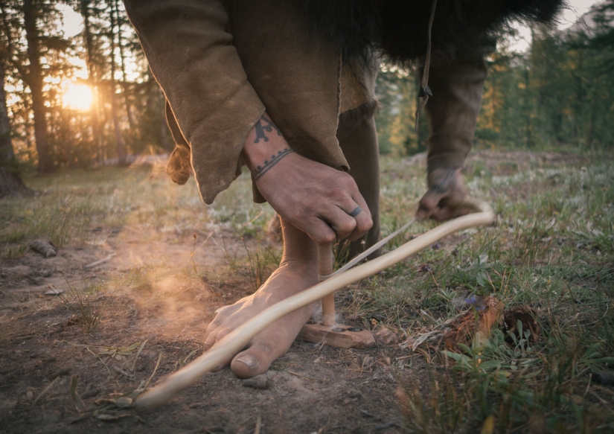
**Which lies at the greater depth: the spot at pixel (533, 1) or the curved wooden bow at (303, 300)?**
The spot at pixel (533, 1).

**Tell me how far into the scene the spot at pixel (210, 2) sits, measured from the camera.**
77.4 cm.

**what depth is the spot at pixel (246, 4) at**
84.4 cm.

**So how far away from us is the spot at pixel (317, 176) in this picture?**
76.6 cm.

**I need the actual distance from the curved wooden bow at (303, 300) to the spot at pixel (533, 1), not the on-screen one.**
72.4 cm.

